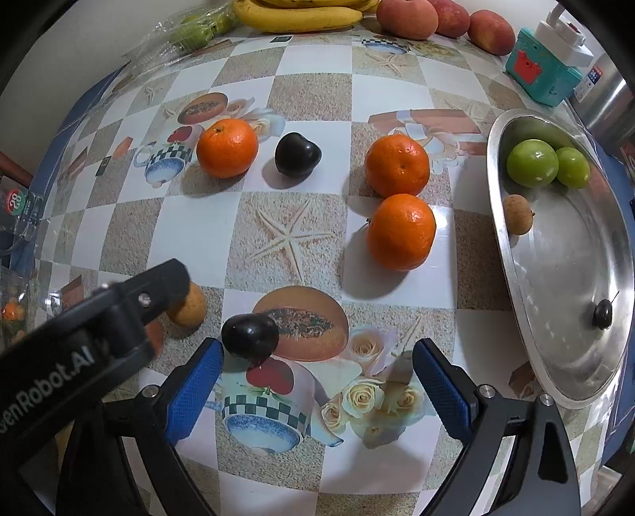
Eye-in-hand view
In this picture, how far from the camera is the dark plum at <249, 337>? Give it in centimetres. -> 10.4 centimetres.
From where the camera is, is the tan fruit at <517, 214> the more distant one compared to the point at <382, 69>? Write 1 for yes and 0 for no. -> 0
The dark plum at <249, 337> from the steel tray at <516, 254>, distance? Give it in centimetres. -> 16.6 centimetres.
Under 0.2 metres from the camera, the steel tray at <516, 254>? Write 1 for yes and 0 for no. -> 1
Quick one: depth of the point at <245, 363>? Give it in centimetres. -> 12.3 centimetres.
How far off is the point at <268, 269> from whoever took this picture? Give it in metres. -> 0.132 metres.
